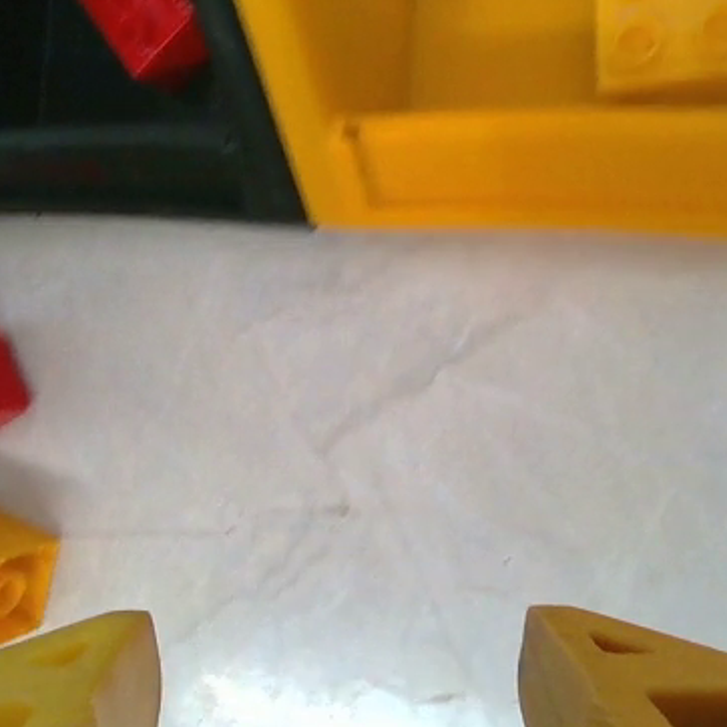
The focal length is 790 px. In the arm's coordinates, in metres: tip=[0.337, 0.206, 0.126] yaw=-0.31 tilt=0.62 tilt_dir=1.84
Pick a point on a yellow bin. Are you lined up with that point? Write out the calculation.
Yellow bin: pixel (595, 203)
Where the gripper would land, going straight down: (499, 515)
Offset right in the image ≈ 0.027 m
Offset up in the image ≈ 0.067 m
Image right, in the arm's axes = (cos(yaw), sin(yaw)) = (cos(-0.31), sin(-0.31)) = (0.952, -0.305)
Image up, in the arm's axes = (-sin(yaw), cos(yaw)) = (0.305, 0.952)
Move = offset right · image right + offset up · image up = 0.027 · (0.952, -0.305) + 0.067 · (0.305, 0.952) = (0.046, 0.056) m
New position = tip + move = (0.337, 0.206) + (0.046, 0.056) = (0.383, 0.262) m
Distance to move = √(0.046² + 0.056²) = 0.072 m
Lined up (within 0.02 m)? 0.072 ≥ 0.02, so no
